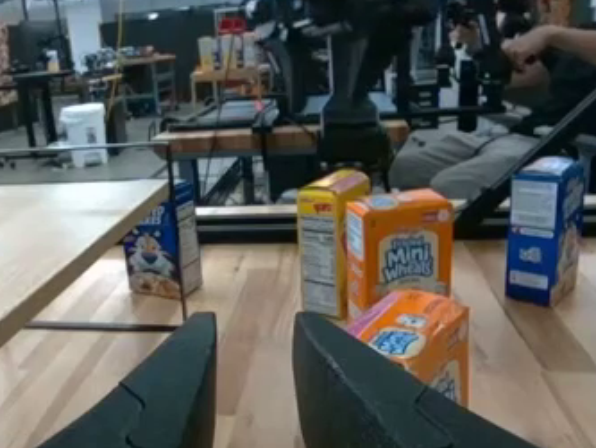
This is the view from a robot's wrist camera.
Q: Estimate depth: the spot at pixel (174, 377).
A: 0.076 m
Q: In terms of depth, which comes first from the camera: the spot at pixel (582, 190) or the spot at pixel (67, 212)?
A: The spot at pixel (67, 212)
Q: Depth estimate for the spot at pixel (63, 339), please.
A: 0.533 m
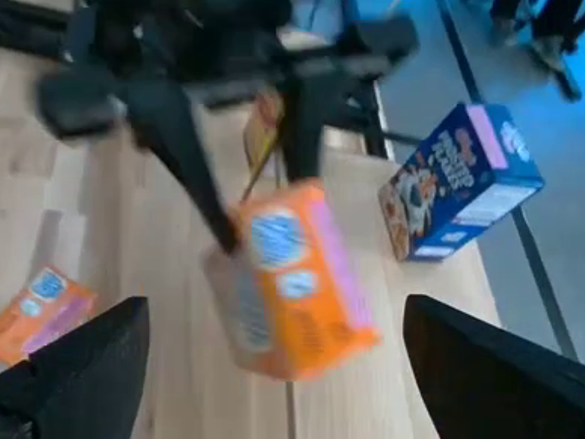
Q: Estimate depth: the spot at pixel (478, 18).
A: 3.100 m
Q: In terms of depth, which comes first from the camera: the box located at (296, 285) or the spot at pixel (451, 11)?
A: The box located at (296, 285)
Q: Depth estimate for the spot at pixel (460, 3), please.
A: 3.124 m
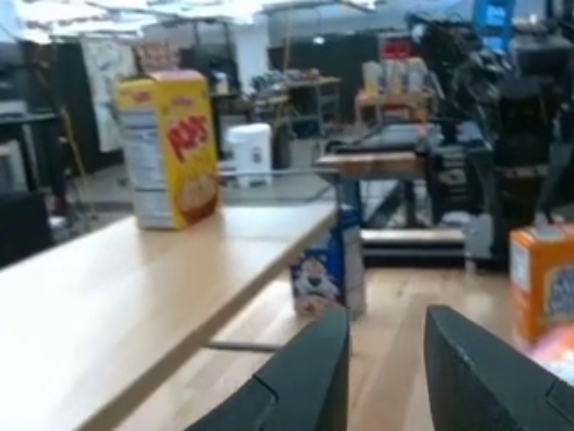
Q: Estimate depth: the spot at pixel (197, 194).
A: 0.504 m
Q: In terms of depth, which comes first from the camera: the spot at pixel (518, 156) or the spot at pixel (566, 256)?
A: The spot at pixel (566, 256)
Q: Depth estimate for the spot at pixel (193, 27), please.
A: 4.506 m
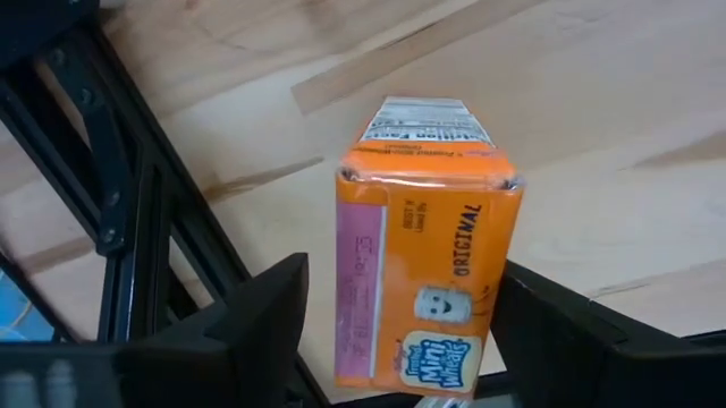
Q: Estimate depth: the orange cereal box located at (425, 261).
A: 0.089 m
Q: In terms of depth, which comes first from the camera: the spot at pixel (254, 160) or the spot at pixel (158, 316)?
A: The spot at pixel (158, 316)
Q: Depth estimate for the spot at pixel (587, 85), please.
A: 0.180 m
